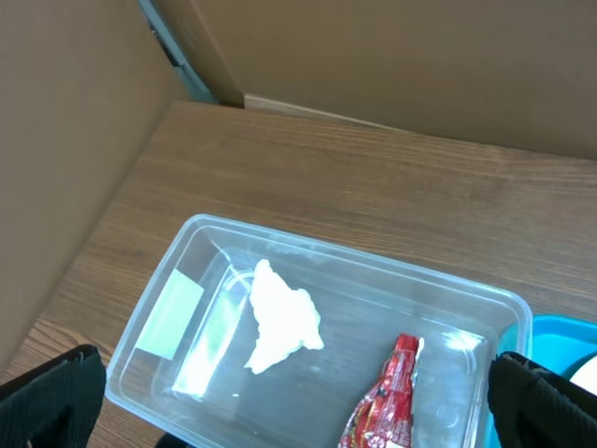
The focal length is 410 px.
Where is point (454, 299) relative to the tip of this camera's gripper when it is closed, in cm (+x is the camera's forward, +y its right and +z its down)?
(24.7, 13.4, 3.0)

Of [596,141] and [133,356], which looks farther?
[596,141]

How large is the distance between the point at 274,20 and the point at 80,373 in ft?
1.625

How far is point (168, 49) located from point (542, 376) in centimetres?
69.8

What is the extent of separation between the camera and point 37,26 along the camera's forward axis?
18.11 inches

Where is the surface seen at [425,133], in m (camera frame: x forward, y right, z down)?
(0.538, 0.170, -0.120)

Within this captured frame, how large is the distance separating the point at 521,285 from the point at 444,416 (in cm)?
15.1

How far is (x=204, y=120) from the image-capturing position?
634 millimetres

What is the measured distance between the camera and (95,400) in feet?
0.299

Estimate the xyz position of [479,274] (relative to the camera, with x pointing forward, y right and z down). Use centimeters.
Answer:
(42.0, 18.8, 5.3)

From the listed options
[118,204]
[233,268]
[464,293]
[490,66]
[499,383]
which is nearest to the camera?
[499,383]

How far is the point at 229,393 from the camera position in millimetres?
416

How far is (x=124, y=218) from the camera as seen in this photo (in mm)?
576

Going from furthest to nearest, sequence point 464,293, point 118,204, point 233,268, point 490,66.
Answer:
point 118,204 > point 233,268 > point 490,66 > point 464,293

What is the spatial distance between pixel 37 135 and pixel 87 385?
19.75 inches

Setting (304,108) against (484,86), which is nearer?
(484,86)

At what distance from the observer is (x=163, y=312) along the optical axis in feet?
1.301

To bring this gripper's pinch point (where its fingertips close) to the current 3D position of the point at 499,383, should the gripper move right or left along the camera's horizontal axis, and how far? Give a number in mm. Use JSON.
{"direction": "right", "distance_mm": 47}

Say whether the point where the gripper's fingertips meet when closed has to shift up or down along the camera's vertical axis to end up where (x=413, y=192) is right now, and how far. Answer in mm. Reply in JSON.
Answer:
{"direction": "up", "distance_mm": 72}

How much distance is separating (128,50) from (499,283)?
0.570m

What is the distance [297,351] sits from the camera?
1.377ft

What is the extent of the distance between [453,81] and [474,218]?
0.154 meters

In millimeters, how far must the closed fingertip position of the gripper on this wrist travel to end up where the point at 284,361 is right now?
341

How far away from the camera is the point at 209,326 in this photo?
0.453 m

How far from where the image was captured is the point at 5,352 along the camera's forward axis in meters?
0.504

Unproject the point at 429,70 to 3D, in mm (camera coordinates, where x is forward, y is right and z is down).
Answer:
(448, 145, -170)

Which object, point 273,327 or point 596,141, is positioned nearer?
point 273,327
